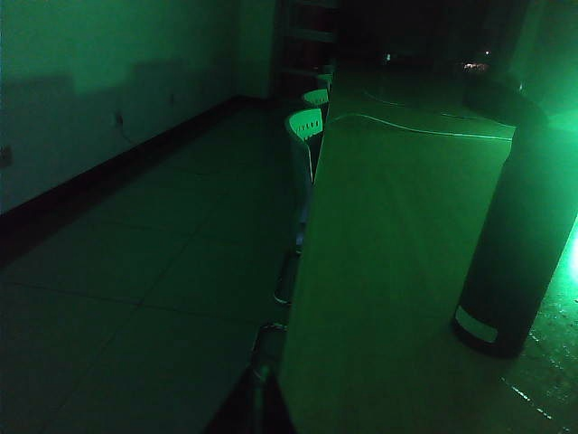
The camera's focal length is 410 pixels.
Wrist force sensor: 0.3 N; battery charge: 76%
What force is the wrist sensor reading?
0.3 N
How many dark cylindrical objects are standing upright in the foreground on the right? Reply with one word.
One
Measure the thermos cup at [511, 244] to point [427, 323], straight line. Give it in meters. No need to be exact. Tell me briefly.
Straight line: 0.12 m.
Point [352, 314] from point [313, 411], distance (meters)? No need to be exact. Tell me briefly.
Just about 0.12 m.
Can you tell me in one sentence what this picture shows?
A dim room lit by green light, with a dark cylindrical object standing on a long table and chairs lined up along the table's left side.
